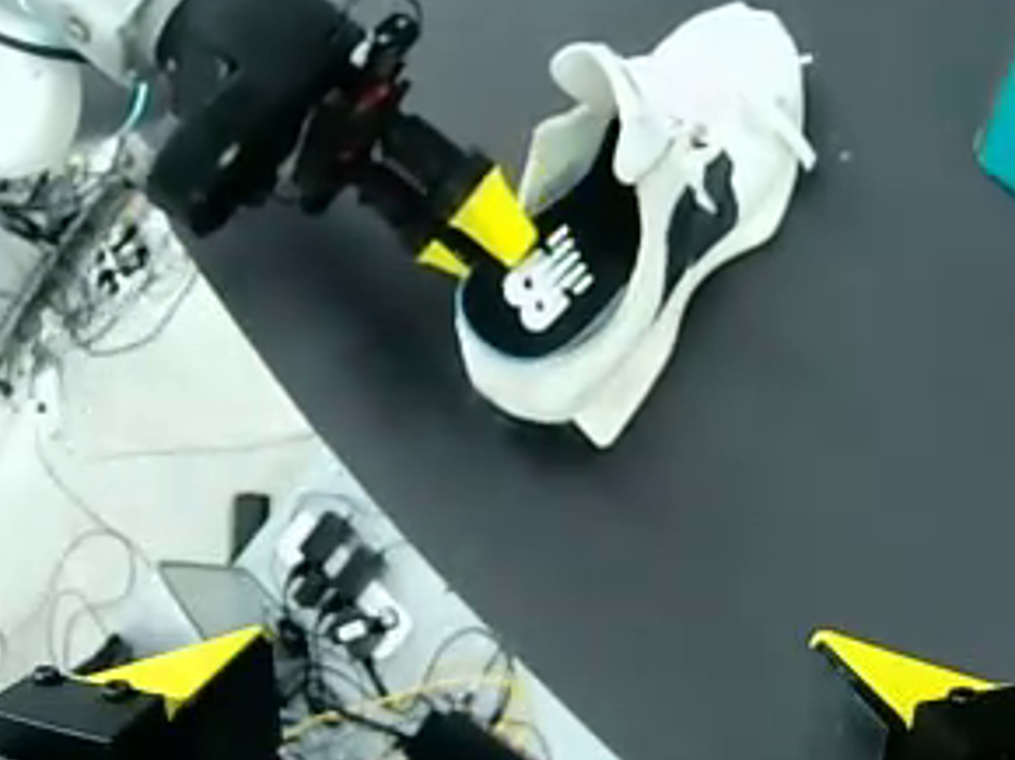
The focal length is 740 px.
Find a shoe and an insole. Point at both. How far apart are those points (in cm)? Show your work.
Shoe: at (659, 180), depth ~ 33.5 cm
Insole: at (533, 309), depth ~ 33.5 cm
Difference in the image plane ~ 8.5 cm
Depth difference = 33.5 - 33.5 = 0.0 cm
Total distance = sqrt(difference in the image plane**2 + depth difference**2) = sqrt(8.5**2 + 0.0**2) = 8.5 cm
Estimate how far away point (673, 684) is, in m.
0.374
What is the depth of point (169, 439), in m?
1.492
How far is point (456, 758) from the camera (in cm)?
101.7
